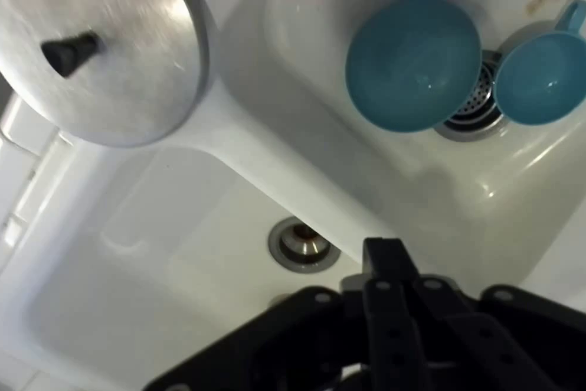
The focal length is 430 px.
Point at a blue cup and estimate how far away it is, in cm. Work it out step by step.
Position in the image: (547, 80)
Endpoints: (529, 38), (581, 103)
Size in the image = √((581 - 529)² + (103 - 38)²) = 83 px
True size ≈ 9.3 cm
Depth = focal length × true size / size in the image = 430 × 9.3 / 83 = 48.2 cm
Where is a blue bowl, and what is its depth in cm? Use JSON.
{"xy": [411, 70], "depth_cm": 48.0}
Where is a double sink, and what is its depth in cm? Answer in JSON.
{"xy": [281, 176], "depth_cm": 40.3}
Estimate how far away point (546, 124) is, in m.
0.492
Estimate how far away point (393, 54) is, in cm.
47.2
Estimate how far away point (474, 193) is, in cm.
59.3
